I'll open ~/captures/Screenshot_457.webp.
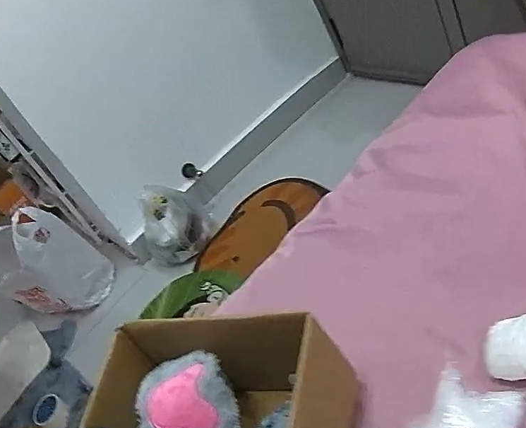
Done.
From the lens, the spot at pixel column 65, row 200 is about 1.516 m away.
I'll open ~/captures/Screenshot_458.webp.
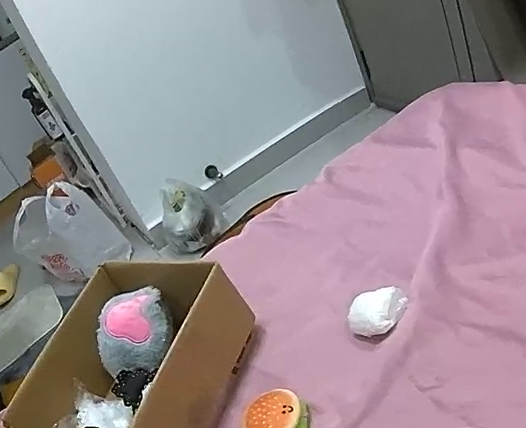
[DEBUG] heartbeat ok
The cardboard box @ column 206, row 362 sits 0.411 m from the camera.
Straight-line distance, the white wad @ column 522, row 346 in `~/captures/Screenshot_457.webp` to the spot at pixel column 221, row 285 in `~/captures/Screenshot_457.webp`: 0.966 m.
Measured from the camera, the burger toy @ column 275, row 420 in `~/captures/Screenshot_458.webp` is 0.371 m away.
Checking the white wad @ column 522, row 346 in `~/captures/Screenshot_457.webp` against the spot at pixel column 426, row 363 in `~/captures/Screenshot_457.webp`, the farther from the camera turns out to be the spot at pixel column 426, row 363 in `~/captures/Screenshot_457.webp`.
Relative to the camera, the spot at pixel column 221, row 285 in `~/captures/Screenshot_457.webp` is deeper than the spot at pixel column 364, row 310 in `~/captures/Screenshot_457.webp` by 0.813 m.
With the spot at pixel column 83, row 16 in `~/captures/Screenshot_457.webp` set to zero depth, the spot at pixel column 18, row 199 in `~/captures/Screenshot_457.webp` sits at 0.589 m.
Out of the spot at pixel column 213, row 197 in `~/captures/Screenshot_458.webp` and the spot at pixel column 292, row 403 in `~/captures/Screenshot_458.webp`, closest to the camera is the spot at pixel column 292, row 403 in `~/captures/Screenshot_458.webp`.
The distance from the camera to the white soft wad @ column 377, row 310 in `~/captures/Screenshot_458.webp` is 0.413 m.
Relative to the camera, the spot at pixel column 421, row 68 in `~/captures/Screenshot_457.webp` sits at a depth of 1.473 m.
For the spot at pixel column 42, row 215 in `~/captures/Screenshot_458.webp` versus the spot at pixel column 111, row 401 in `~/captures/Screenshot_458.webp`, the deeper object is the spot at pixel column 42, row 215 in `~/captures/Screenshot_458.webp`.
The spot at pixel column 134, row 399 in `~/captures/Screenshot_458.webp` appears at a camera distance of 0.439 m.
